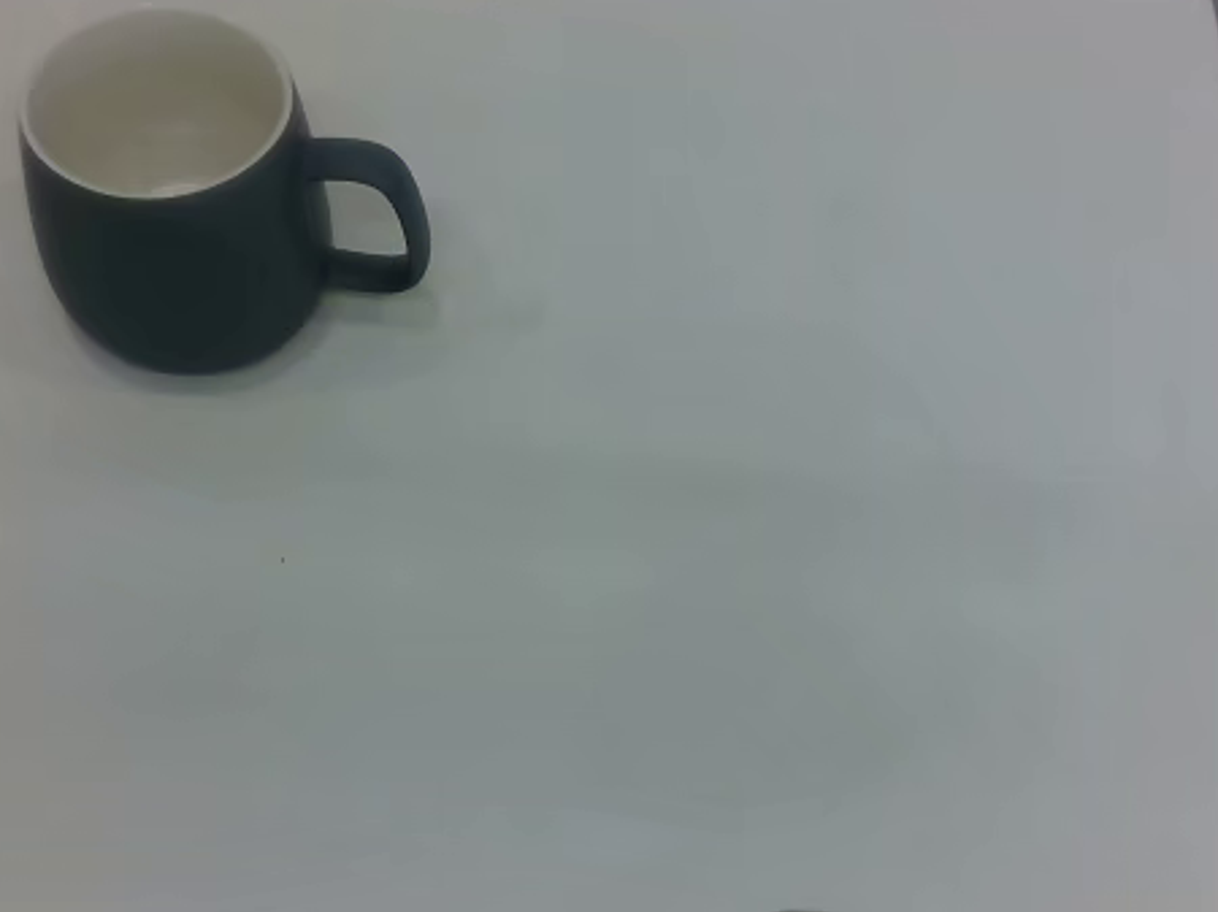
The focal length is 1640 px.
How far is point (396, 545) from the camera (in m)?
0.532
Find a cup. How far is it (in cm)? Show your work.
Location: (174, 166)
Opposite edges: (129, 14), (283, 339)
Span in pixels = √((283 − 129)² + (339 − 14)²) = 360 px
Actual span ≈ 11.1 cm
Distance from the camera = focal length × actual span / span in pixels = 1640 × 11.1 / 360 = 50.6 cm
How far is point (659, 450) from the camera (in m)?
0.554
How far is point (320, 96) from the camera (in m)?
0.621
